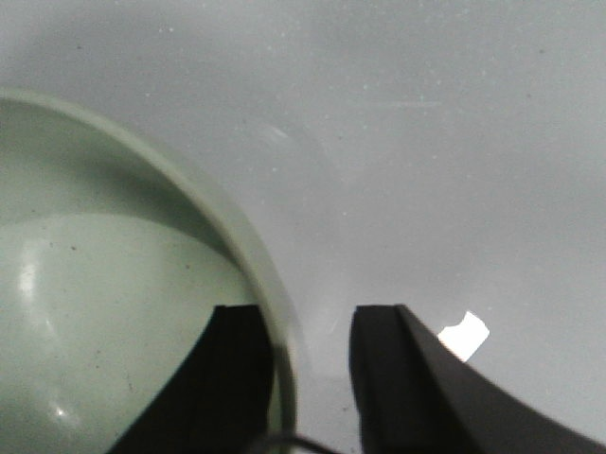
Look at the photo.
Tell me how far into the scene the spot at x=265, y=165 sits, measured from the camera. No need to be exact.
15 centimetres
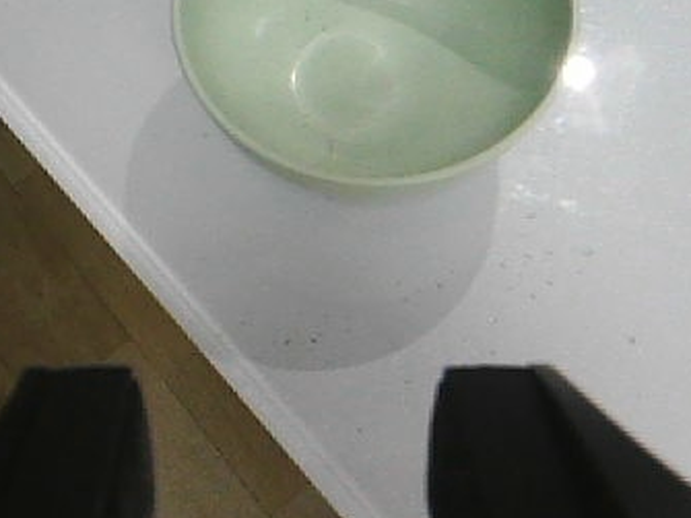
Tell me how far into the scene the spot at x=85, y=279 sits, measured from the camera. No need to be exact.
119 centimetres
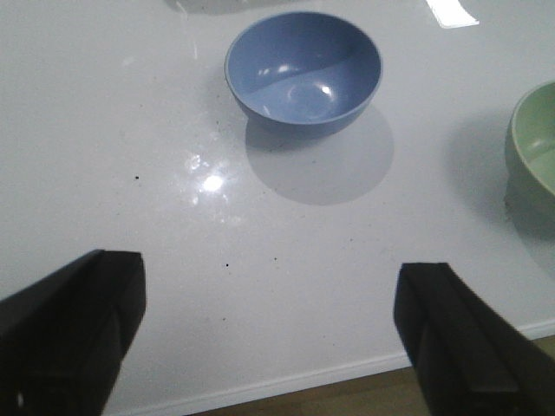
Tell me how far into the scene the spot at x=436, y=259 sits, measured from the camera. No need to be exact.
33 centimetres
